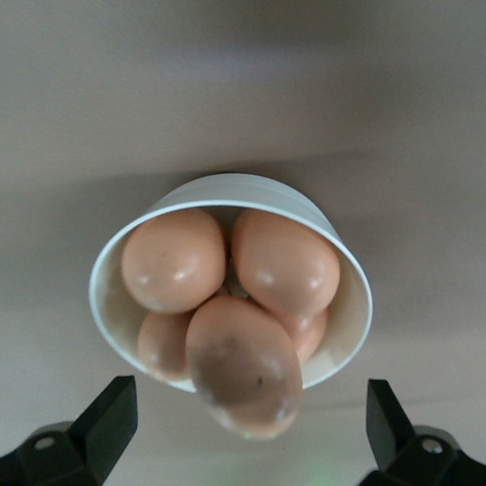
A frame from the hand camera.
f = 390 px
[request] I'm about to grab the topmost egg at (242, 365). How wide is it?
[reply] about 0.040 metres
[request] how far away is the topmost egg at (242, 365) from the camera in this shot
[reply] about 0.143 metres
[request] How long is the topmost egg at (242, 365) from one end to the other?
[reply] about 0.058 metres
